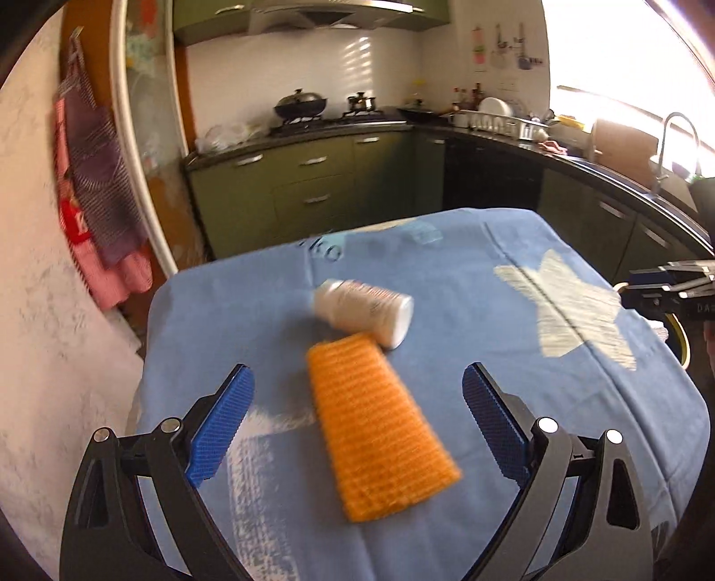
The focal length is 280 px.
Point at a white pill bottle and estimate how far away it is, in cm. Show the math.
Position in the image: (353, 307)
Opposite edges: (355, 332), (368, 285)
Size in pixels = √((368 − 355)² + (332 − 285)²) = 49 px
Real size ≈ 4.3 cm
Distance = focal length × real size / size in pixels = 280 × 4.3 / 49 = 24.6 cm
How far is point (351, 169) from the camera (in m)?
1.423
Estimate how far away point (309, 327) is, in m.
0.271
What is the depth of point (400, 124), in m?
1.355
